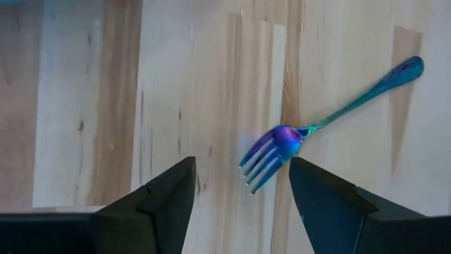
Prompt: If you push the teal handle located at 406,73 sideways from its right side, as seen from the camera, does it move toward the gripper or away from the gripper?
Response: toward the gripper

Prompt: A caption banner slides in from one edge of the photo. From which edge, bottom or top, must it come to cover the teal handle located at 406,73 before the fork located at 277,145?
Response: top

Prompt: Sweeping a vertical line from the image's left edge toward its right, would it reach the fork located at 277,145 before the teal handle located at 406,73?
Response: yes

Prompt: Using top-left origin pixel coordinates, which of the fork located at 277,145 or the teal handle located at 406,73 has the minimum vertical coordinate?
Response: the teal handle

